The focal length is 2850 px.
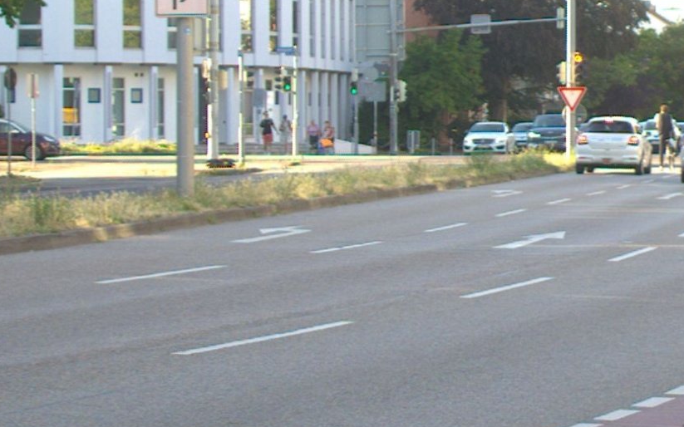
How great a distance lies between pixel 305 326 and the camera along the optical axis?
19482mm

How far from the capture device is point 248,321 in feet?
65.5

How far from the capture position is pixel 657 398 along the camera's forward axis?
1489 cm

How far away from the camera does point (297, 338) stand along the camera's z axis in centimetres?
1852

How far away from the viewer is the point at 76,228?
3019cm

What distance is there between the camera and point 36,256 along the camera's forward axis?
27.9 metres

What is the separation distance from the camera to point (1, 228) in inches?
1124

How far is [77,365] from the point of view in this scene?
16.2 m

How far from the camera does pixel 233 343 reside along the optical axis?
17845 mm

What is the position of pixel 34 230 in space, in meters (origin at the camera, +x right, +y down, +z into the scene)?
(-3.16, 0.17, 29.36)
